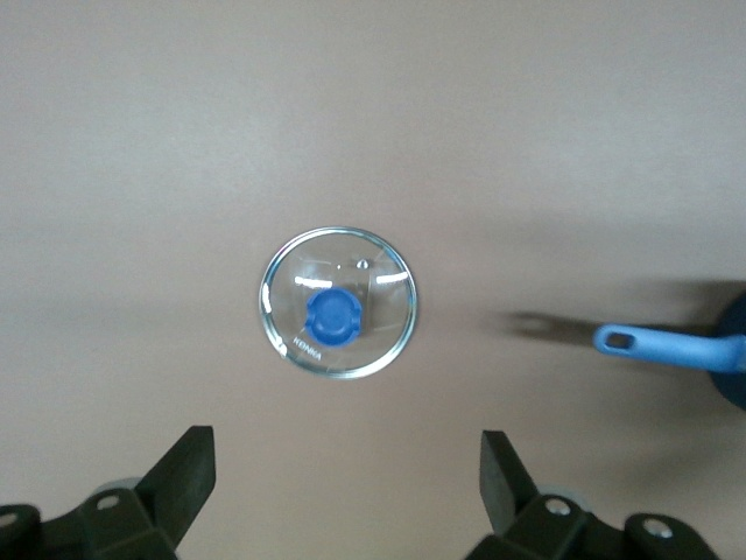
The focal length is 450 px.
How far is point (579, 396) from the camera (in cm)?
52.3
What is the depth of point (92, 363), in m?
0.520
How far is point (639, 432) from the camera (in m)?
0.532
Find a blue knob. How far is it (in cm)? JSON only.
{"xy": [335, 309], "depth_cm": 45.1}
